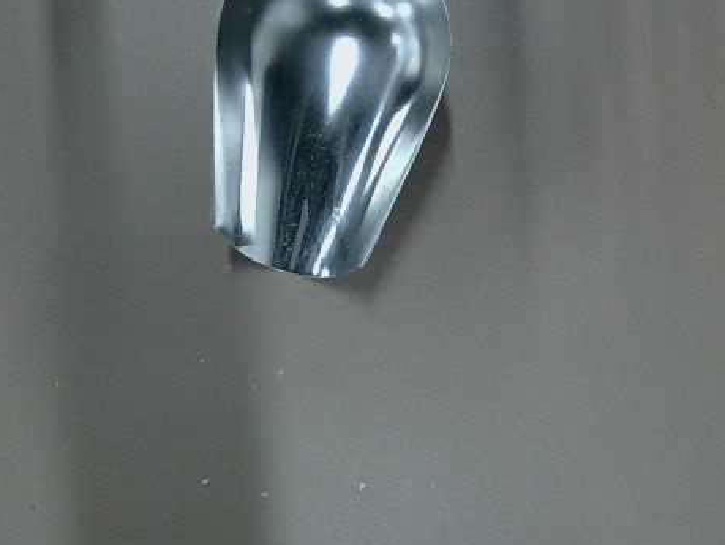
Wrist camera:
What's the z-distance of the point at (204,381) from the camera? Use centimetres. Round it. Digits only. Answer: 34
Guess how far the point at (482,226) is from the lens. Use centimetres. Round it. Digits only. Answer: 34
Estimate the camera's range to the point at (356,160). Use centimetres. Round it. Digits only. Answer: 31
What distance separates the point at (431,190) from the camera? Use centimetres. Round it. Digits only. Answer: 34
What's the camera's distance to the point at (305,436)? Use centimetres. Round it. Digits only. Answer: 34
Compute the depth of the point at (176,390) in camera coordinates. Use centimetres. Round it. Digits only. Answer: 34
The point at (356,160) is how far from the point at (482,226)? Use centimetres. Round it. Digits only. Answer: 7
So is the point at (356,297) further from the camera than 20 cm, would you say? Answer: yes
